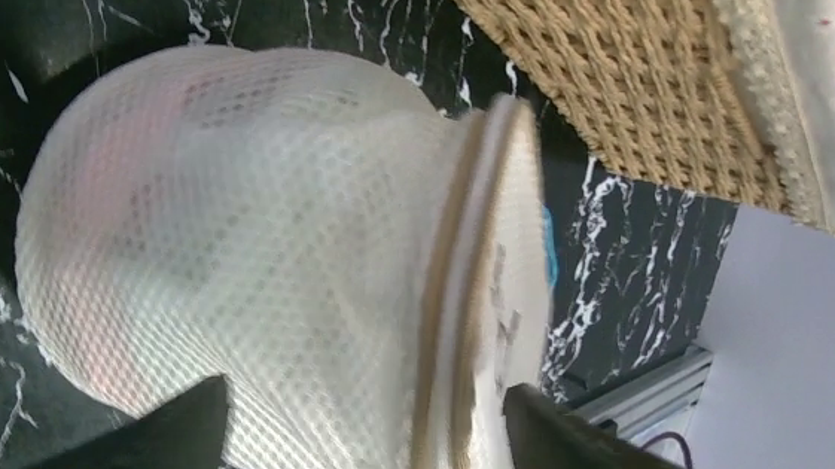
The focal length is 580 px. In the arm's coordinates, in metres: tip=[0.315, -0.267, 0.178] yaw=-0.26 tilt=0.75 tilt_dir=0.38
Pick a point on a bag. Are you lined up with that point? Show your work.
Bag: pixel (271, 221)
Going straight down, the gripper lands at: (357, 381)
Offset right in the picture ≈ -0.007 m
Offset up in the picture ≈ 0.037 m
Picture right, in the arm's axes = (cos(yaw), sin(yaw)) = (cos(-0.26), sin(-0.26)) = (0.966, -0.257)
Picture up, in the arm's axes = (-sin(yaw), cos(yaw)) = (0.257, 0.966)
Move = offset right · picture right + offset up · picture up = -0.007 · (0.966, -0.257) + 0.037 · (0.257, 0.966) = (0.003, 0.038) m
Target = tip + move = (0.315, -0.267) + (0.003, 0.038) = (0.318, -0.229) m
Distance to move = √(0.003² + 0.038²) = 0.038 m
Lined up (within 0.02 m)? 0.038 ≥ 0.02, so no
